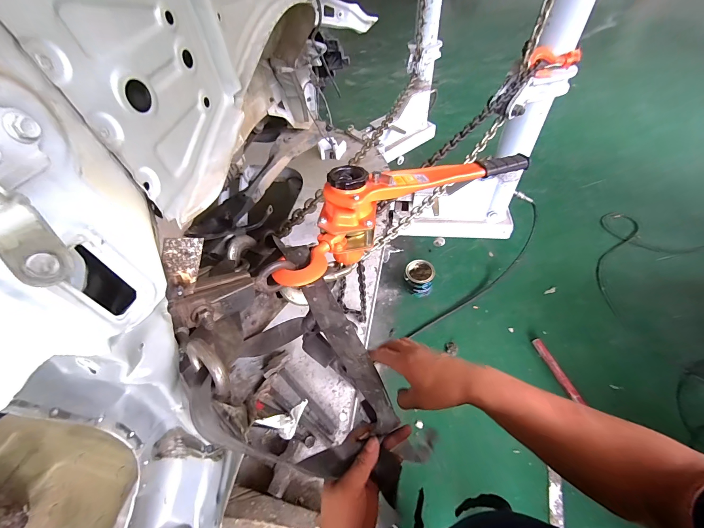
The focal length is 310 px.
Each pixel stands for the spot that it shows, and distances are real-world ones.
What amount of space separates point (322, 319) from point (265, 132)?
3.301 feet

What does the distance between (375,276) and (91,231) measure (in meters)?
1.081

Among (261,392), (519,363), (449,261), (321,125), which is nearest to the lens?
(261,392)

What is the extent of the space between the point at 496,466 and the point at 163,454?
1.290 metres

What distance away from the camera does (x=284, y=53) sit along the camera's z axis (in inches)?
36.06

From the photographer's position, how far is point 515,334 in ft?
5.277

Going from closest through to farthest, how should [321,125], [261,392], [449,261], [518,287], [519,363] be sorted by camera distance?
[261,392]
[321,125]
[519,363]
[518,287]
[449,261]

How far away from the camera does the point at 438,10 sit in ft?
5.368

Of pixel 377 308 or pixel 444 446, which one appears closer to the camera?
pixel 444 446

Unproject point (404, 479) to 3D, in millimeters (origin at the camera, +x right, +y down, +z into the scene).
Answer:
(217, 892, 1268)

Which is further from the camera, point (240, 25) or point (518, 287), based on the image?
point (518, 287)

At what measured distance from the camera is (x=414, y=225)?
5.356 ft

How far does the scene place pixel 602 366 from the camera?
1.468 m

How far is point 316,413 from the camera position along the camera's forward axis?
948mm

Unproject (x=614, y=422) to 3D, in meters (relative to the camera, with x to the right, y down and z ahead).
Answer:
(0.295, 0.178, 0.345)

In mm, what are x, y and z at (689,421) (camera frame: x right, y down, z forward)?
(1475, 686, 1339)

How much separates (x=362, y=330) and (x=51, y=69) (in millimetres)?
1020

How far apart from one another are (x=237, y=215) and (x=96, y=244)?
0.898 m

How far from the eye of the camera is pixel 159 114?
0.312 metres

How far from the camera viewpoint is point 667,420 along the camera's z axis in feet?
4.365

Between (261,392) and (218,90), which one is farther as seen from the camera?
(261,392)

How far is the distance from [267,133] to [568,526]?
1.855 m

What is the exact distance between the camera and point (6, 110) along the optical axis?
0.198 m
